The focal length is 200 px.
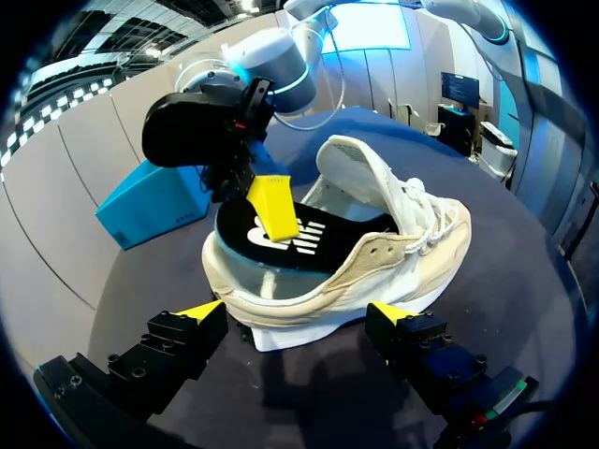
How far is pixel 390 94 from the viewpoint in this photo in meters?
1.653

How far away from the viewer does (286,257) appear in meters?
0.121

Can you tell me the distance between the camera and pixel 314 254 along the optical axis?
0.129 m

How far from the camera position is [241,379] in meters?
0.153

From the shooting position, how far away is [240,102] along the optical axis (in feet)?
0.473

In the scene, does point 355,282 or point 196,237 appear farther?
point 196,237

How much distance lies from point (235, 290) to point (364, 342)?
0.131 m

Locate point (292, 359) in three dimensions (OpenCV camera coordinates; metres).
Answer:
(-0.005, 0.127, 0.163)

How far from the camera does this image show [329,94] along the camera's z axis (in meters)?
1.684

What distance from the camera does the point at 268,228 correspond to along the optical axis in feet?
0.385

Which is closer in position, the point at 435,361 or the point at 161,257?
the point at 435,361

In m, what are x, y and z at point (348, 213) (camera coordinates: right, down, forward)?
(0.047, -0.015, 0.180)

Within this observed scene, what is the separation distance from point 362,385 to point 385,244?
5.20 inches

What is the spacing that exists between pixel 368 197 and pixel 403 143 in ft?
1.358

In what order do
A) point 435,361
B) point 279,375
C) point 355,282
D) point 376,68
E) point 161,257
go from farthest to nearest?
point 376,68
point 161,257
point 279,375
point 355,282
point 435,361

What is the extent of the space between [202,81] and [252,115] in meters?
0.109

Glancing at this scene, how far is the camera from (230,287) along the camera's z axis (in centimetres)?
12.5

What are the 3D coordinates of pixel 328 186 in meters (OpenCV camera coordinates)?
(0.026, -0.036, 0.163)

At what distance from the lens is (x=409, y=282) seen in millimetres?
143

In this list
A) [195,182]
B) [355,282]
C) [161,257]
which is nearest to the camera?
[355,282]

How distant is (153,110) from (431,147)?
0.568m

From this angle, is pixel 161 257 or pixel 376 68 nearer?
pixel 161 257

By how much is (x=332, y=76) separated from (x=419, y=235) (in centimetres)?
213.9
